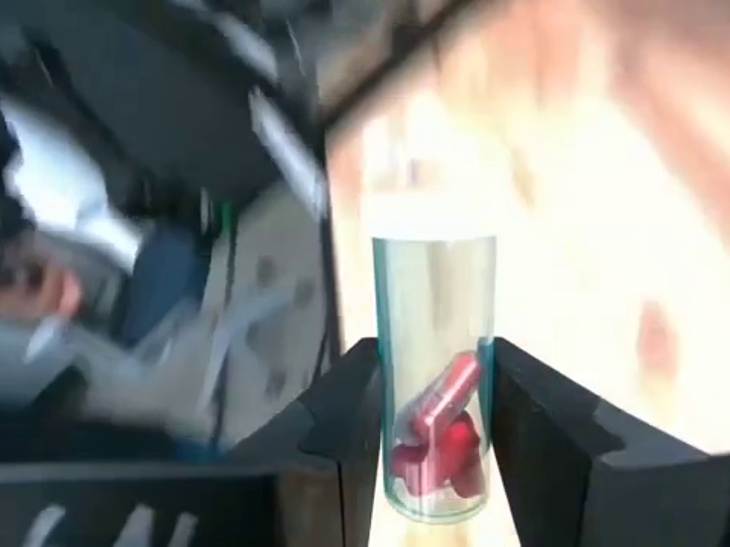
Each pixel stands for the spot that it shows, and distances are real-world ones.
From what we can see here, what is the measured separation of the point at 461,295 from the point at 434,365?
14mm

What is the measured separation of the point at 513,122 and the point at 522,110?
13 mm

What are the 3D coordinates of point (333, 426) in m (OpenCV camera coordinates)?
(-0.004, 0.021, 0.067)

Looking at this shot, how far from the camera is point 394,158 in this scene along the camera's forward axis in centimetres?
53.0

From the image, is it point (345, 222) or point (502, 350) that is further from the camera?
point (345, 222)

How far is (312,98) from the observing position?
0.65m

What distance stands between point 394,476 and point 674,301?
249 mm

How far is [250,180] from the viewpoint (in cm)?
73.7

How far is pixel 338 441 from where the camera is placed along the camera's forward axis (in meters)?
0.06

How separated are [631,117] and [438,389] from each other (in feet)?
1.10

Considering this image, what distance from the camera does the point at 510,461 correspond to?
0.08 m

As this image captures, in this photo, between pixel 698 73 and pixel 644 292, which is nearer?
pixel 644 292

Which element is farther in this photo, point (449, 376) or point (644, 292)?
point (644, 292)

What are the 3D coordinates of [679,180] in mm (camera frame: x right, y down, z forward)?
(200, -60, 301)

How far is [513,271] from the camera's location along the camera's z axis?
14.32 inches

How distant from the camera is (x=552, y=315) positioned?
327 mm

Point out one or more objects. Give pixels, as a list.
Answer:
- small clear teal-tinted bottle (431, 365)

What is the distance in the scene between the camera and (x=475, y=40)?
51.4cm
